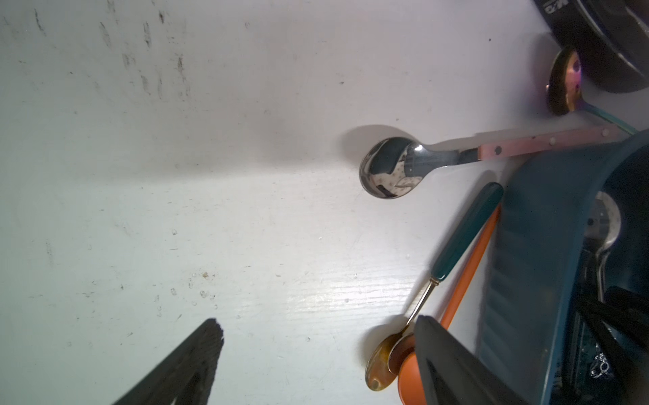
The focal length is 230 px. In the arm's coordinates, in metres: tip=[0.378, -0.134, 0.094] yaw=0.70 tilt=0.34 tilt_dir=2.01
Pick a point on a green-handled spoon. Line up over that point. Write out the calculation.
Green-handled spoon: pixel (379, 377)
Where the gripper would land: (312, 251)
Gap right in the image ≈ 0.056 m
Gap up in the image ≈ -0.106 m
Image right, in the arm's axes = (cos(yaw), sin(yaw)) = (cos(0.70), sin(0.70)) = (0.765, 0.644)
Image up, in the arm's axes = (-sin(yaw), cos(yaw)) = (-0.644, 0.765)
Move = gap right · image right + gap up · image up = 0.056 · (0.765, 0.644) + (-0.106) · (-0.644, 0.765) = (0.111, -0.045) m
New position = tip + move = (0.378, -0.134) + (0.111, -0.045) = (0.489, -0.179) m
Length of the move = √(0.111² + (-0.045)²) = 0.120 m
Already lined up (within 0.02 m)? 0.120 ≥ 0.02, so no
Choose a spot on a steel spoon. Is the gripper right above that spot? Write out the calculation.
Steel spoon: pixel (566, 100)
Where the gripper would land: (312, 251)
Gap right in the image ≈ 0.186 m
Gap up in the image ≈ 0.106 m
Image right, in the arm's axes = (cos(yaw), sin(yaw)) = (cos(0.70), sin(0.70)) = (0.765, 0.644)
Image up, in the arm's axes = (-sin(yaw), cos(yaw)) = (-0.644, 0.765)
Move = gap right · image right + gap up · image up = 0.186 · (0.765, 0.644) + 0.106 · (-0.644, 0.765) = (0.074, 0.201) m
New position = tip + move = (0.378, -0.134) + (0.074, 0.201) = (0.452, 0.067) m
Length of the move = √(0.074² + 0.201²) = 0.214 m
Lined up (within 0.02 m)? 0.214 ≥ 0.02, so no
